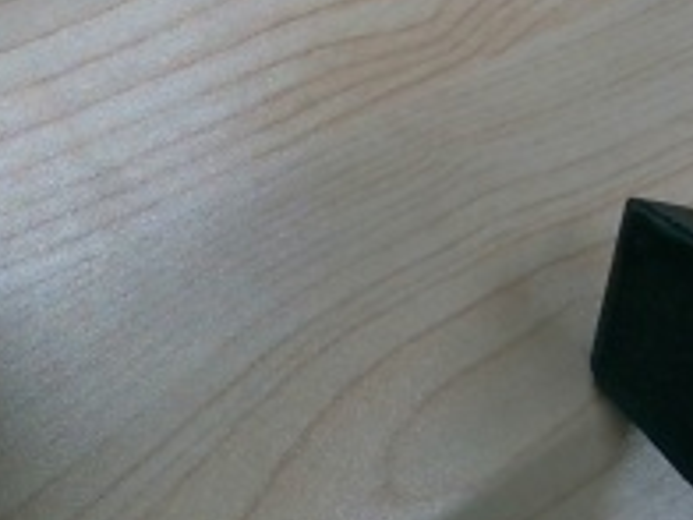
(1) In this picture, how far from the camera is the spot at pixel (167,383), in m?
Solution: 0.096
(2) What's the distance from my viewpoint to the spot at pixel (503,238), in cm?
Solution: 11.3
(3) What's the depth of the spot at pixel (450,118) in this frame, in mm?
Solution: 119
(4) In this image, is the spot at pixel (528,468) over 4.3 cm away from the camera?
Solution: Yes
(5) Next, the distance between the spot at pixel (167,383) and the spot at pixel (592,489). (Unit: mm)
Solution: 54
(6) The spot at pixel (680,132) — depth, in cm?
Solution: 12.5
